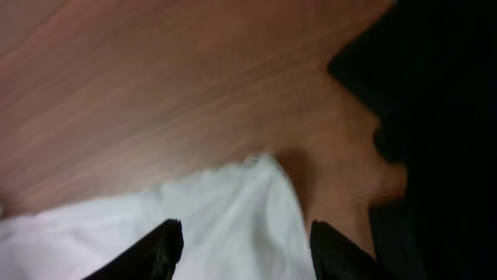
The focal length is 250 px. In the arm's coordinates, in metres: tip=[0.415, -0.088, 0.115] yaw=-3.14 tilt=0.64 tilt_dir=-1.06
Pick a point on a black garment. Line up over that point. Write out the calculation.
Black garment: at (416, 67)
Where the gripper would land: (296, 197)
Offset right in the picture ≈ 0.087 m
Offset up in the picture ≈ 0.095 m
Picture right, in the arm's axes = (cos(yaw), sin(yaw)) = (cos(-3.14), sin(-3.14)) = (-1.000, -0.002)
Picture up, in the arm's axes = (-sin(yaw), cos(yaw)) = (0.002, -1.000)
Move = offset right * picture right + offset up * picture up = 0.087 * (-1.000, -0.002) + 0.095 * (0.002, -1.000) = (-0.087, -0.095) m
New position = tip + move = (0.415, -0.088) + (-0.087, -0.095) = (0.328, -0.183) m
Distance to move = sqrt((-0.087)^2 + (-0.095)^2) = 0.129 m
Lined up before the move (within 0.02 m)? 0.129 >= 0.02, so no
